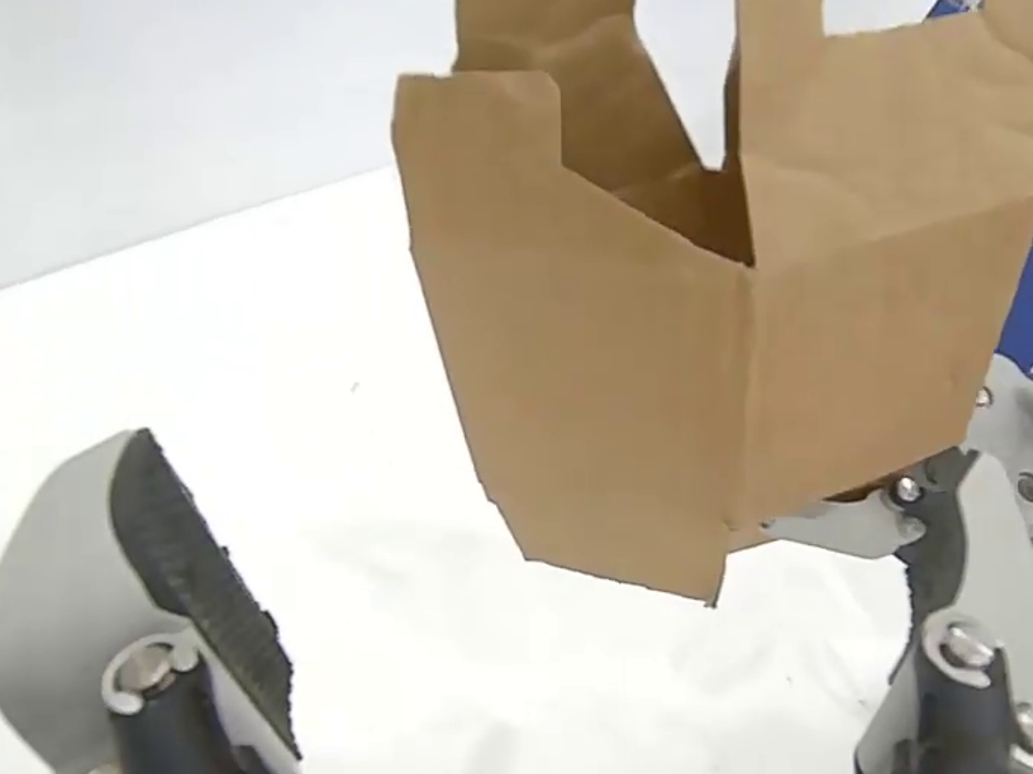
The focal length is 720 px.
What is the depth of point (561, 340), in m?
0.176
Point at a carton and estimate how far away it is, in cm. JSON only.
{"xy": [708, 290], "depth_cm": 15.9}
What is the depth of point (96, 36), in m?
1.536
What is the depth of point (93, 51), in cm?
150.3
